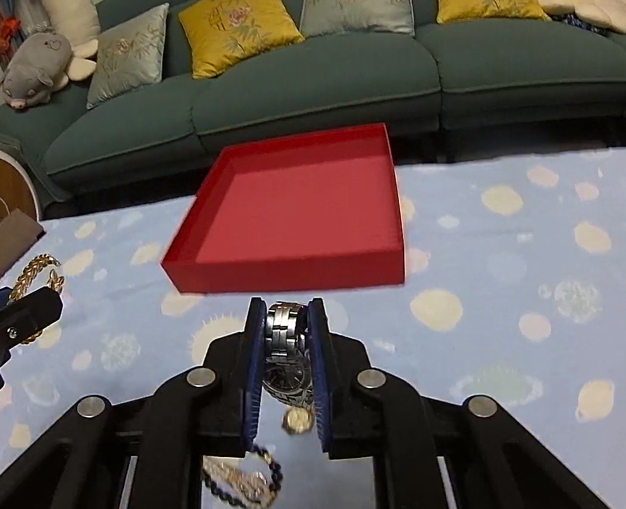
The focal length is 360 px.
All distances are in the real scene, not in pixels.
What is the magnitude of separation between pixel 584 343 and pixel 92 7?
219.1cm

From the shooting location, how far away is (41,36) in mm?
1018

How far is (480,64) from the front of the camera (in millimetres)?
788

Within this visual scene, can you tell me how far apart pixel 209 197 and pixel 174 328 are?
187mm

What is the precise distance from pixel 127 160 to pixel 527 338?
1.16 m

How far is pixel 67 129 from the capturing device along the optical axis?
113.1cm

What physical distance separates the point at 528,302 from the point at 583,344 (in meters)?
0.07

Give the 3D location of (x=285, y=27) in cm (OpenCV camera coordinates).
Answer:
(-8.6, -80.2, 111.0)

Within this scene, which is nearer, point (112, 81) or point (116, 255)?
point (116, 255)

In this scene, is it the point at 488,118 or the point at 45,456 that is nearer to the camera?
the point at 45,456

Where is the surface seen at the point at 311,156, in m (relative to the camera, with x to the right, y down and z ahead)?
(-0.001, -0.139, 0.506)

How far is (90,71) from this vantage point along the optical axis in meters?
1.25

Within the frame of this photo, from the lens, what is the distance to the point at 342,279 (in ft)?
1.09

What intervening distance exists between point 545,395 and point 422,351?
0.11 m

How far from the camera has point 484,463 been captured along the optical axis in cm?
5.4

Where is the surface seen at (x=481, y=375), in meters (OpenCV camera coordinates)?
(0.130, 0.096, 0.250)

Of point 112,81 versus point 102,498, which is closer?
point 102,498

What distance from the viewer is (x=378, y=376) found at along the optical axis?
83 mm

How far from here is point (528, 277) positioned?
299 millimetres

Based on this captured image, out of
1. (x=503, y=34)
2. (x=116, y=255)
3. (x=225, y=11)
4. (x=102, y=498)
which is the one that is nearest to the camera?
(x=102, y=498)

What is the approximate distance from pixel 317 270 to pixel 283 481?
7.20 inches

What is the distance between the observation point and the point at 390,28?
3.425ft

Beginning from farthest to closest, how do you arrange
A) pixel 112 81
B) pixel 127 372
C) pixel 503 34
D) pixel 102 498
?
pixel 112 81 > pixel 503 34 > pixel 127 372 > pixel 102 498
